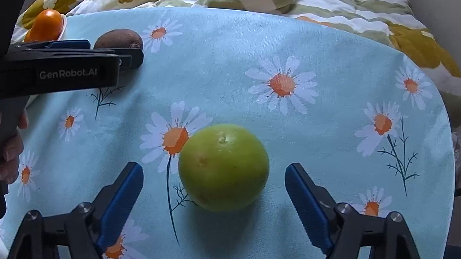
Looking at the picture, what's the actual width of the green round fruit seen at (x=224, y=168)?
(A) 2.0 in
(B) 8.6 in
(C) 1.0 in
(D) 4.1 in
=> A
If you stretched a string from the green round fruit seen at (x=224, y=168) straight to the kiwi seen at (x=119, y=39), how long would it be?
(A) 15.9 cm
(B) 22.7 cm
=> A
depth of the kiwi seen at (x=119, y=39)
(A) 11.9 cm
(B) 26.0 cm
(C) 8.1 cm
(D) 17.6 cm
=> D
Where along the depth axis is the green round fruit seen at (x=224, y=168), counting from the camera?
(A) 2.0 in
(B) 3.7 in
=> B
